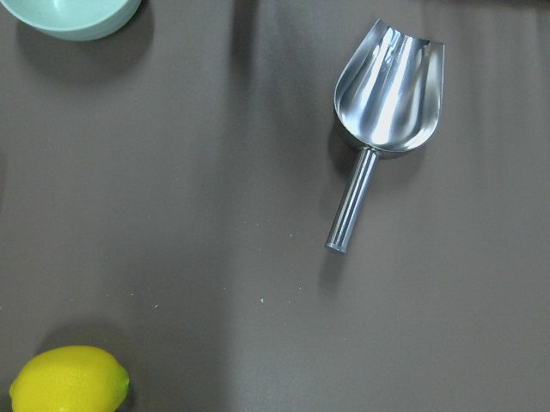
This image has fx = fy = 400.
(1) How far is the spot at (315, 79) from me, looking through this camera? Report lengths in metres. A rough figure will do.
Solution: About 0.39 m
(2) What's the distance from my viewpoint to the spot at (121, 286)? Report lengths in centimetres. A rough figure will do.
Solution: About 37 cm
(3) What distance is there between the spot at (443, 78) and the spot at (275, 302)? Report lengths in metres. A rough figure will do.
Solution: About 0.28 m
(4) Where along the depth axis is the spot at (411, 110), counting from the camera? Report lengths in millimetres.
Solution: About 364 mm
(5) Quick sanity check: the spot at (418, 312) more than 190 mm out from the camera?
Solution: Yes
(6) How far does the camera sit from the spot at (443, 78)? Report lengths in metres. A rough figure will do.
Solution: About 0.40 m
